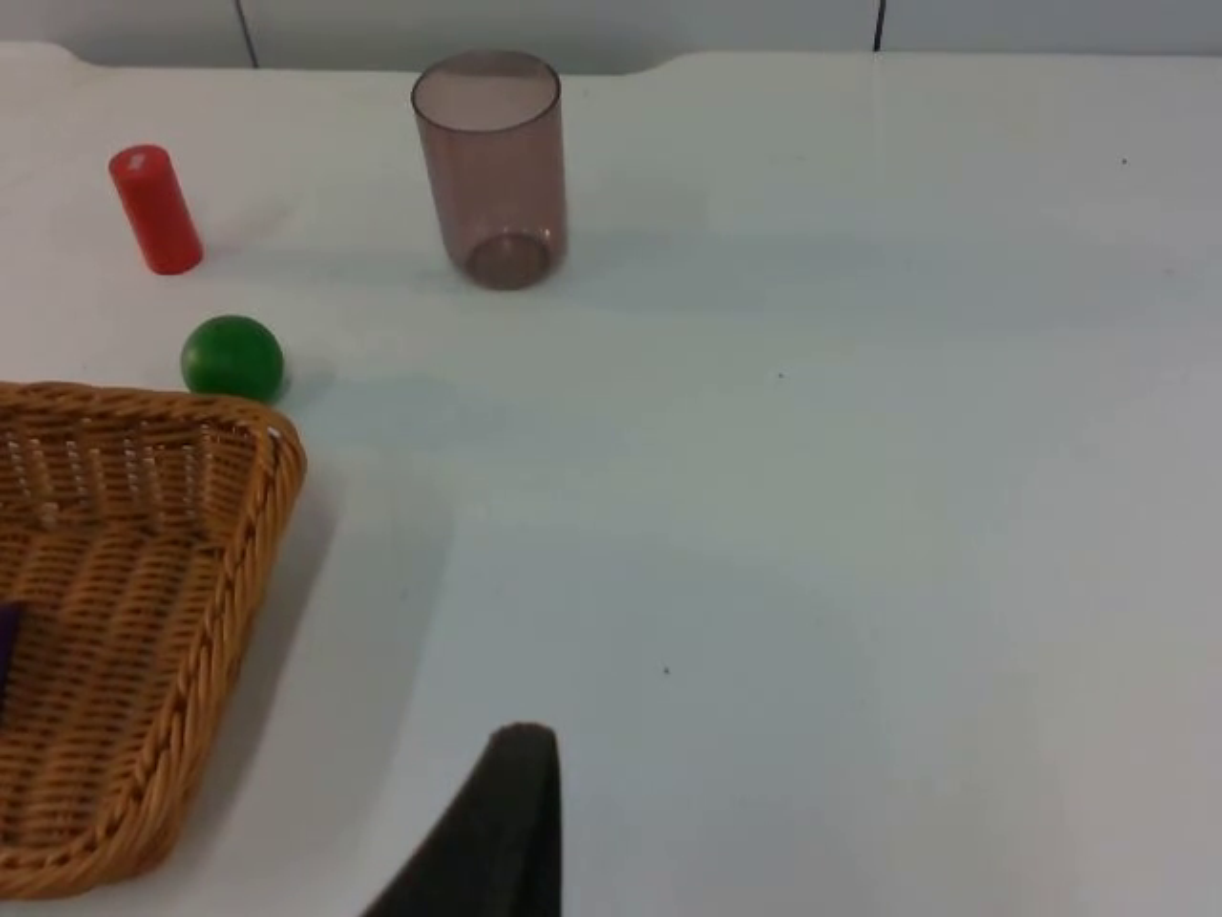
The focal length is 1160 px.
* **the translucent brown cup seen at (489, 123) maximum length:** 0.112 metres
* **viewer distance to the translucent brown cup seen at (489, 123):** 0.586 metres
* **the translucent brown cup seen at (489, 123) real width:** 0.064 metres
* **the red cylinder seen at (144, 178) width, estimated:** 0.028 metres
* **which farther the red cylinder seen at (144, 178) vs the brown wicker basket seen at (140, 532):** the red cylinder
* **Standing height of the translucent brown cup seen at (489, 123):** 0.100 metres
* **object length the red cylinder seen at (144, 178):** 0.067 metres
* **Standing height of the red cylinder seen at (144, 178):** 0.064 metres
